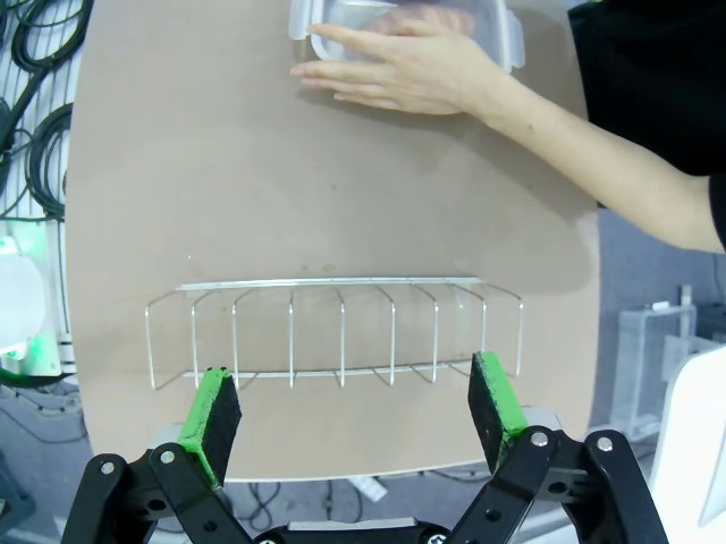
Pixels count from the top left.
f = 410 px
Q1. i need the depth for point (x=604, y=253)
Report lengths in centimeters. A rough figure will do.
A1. 140 centimeters or so.

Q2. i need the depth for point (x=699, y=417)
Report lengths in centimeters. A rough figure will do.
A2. 48 centimeters or so.

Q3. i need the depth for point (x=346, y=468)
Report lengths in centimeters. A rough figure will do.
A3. 40 centimeters or so.

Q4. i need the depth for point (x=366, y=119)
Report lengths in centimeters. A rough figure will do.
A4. 39 centimeters or so.

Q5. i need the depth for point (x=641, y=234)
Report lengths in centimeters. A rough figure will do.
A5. 142 centimeters or so.

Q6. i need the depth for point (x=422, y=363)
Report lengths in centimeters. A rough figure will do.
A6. 41 centimeters or so.

